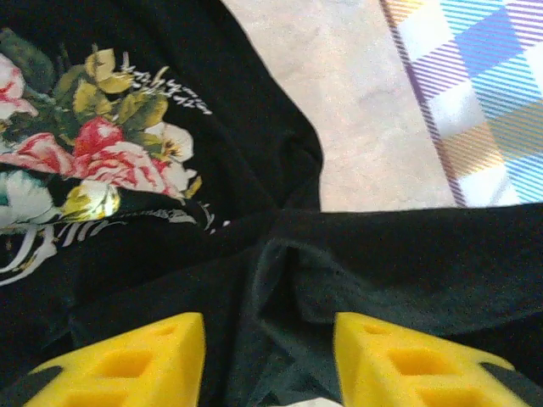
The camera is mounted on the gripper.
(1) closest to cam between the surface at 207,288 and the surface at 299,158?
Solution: The surface at 207,288
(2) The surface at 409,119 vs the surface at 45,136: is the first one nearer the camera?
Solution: No
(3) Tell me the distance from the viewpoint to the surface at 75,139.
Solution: About 0.238 m
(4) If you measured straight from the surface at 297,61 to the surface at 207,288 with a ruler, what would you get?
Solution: About 0.345 m
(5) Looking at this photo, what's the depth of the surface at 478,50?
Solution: About 0.615 m
